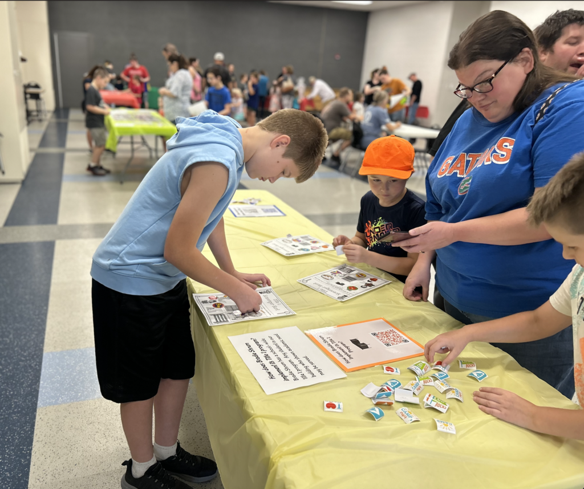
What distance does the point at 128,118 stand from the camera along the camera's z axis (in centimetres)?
573

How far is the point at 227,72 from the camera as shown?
708 cm

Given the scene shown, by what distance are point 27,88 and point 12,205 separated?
22.0ft

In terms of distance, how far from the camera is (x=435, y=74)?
11.8 metres

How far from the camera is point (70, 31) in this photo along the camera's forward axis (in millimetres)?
12070

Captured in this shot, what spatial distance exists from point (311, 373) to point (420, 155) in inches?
278

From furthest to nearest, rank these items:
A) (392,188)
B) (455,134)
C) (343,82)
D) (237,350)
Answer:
(343,82), (392,188), (455,134), (237,350)

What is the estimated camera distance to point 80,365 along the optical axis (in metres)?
2.10

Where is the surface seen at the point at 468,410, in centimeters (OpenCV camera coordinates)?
(39, 37, 96)

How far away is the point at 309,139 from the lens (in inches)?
48.7

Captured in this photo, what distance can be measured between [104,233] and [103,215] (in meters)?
0.56

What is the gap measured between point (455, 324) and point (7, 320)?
7.72 feet

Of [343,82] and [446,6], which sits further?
[343,82]

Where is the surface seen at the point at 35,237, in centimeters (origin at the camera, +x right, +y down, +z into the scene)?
(-212, -5, 359)

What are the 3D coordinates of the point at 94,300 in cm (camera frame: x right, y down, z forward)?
(-56, 16, 123)

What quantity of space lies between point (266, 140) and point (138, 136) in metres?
8.87

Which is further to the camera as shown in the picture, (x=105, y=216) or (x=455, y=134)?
(x=105, y=216)

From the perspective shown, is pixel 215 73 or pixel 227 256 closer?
pixel 227 256

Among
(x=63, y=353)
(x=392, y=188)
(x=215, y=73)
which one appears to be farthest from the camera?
(x=215, y=73)

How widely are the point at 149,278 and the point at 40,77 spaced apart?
41.4 ft

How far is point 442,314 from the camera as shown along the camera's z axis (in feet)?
4.58

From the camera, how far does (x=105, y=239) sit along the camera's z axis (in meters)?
1.21

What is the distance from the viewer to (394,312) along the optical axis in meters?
1.40
